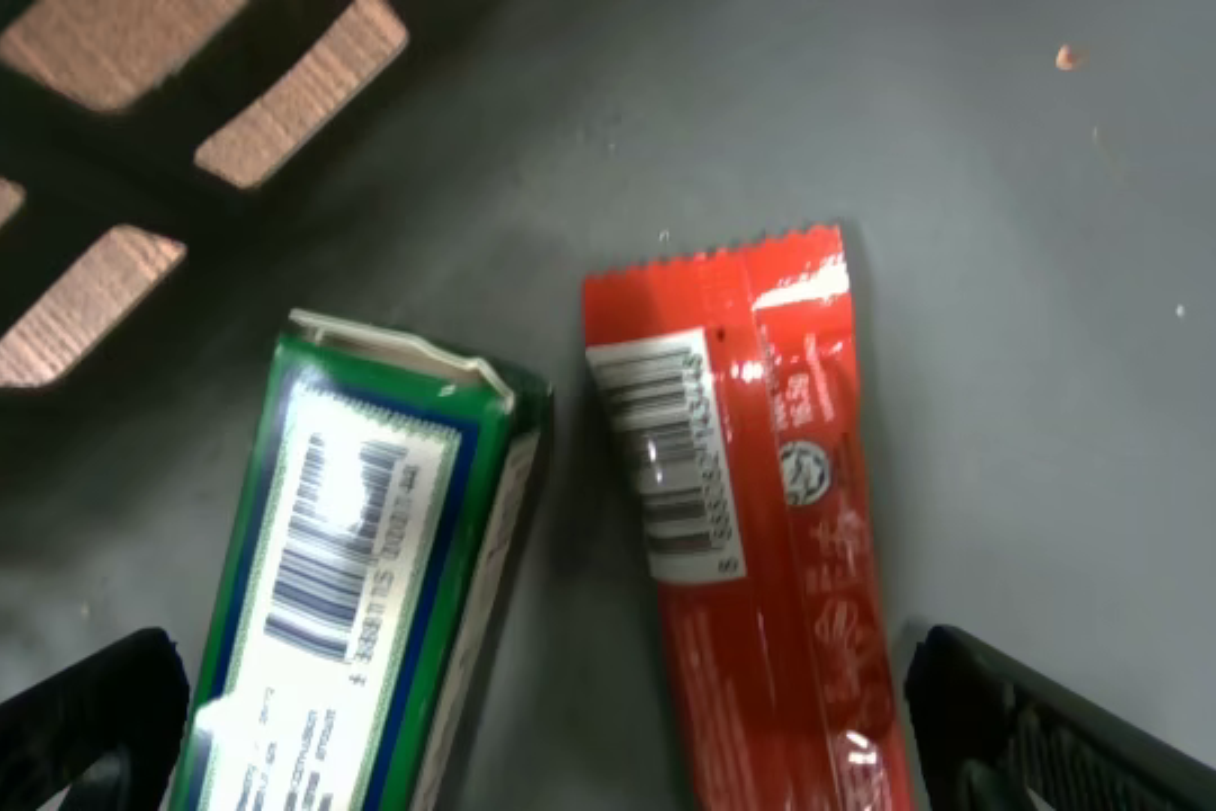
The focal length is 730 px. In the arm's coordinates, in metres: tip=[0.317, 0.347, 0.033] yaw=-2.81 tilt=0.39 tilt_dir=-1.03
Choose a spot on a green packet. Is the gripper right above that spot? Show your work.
Green packet: pixel (397, 460)
Going straight down, the gripper lands at: (552, 628)
Error right in the picture ≈ -0.013 m
Error up in the picture ≈ 0.029 m
Picture right, in the arm's axes = (cos(yaw), sin(yaw)) = (cos(-2.81), sin(-2.81)) = (-0.946, -0.326)
Picture up, in the arm's axes = (-sin(yaw), cos(yaw)) = (0.326, -0.946)
Move = error right · picture right + error up · picture up = -0.013 · (-0.946, -0.326) + 0.029 · (0.326, -0.946) = (0.022, -0.023) m
Goal = tip + move = (0.317, 0.347) + (0.022, -0.023) = (0.339, 0.324) m
Length of the move = √(0.022² + (-0.023)²) = 0.032 m
Lined up (within 0.02 m)? 0.032 ≥ 0.02, so no
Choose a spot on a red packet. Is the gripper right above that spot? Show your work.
Red packet: pixel (717, 327)
Going straight down, the gripper lands at: (552, 628)
Error right in the picture ≈ 0.023 m
Error up in the picture ≈ 0.044 m
Picture right, in the arm's axes = (cos(yaw), sin(yaw)) = (cos(-2.81), sin(-2.81)) = (-0.946, -0.326)
Picture up, in the arm's axes = (-sin(yaw), cos(yaw)) = (0.326, -0.946)
Move = error right · picture right + error up · picture up = 0.023 · (-0.946, -0.326) + 0.044 · (0.326, -0.946) = (-0.007, -0.049) m
Goal = tip + move = (0.317, 0.347) + (-0.007, -0.049) = (0.310, 0.298) m
Length of the move = √((-0.007)² + (-0.049)²) = 0.049 m
Lined up (within 0.02 m)? 0.049 ≥ 0.02, so no
